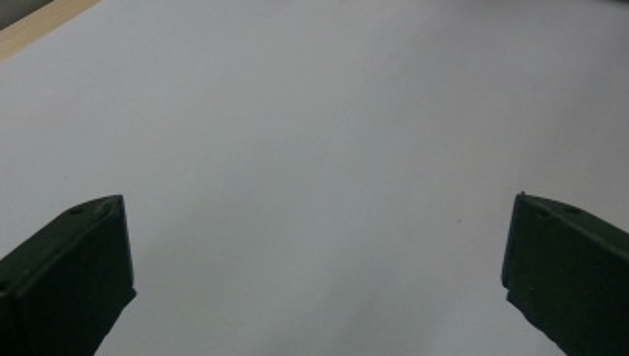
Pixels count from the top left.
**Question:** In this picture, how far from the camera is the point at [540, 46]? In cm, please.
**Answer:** 27.6 centimeters

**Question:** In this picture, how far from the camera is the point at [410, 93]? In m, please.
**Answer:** 0.259 meters

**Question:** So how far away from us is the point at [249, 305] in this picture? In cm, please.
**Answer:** 18.6 centimeters

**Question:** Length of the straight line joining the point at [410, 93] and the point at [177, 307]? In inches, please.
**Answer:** 7.1 inches

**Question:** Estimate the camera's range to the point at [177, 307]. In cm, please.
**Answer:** 18.6 centimeters

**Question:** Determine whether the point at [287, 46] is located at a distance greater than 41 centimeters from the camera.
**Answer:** no

